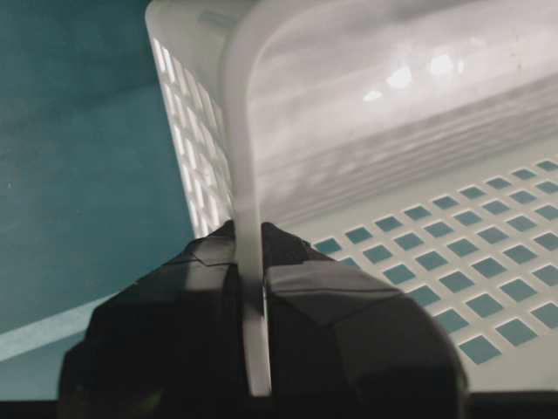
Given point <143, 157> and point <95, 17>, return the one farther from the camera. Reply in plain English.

I'd go with point <143, 157>.

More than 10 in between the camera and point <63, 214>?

no

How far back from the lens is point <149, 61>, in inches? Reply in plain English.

7.9 in.

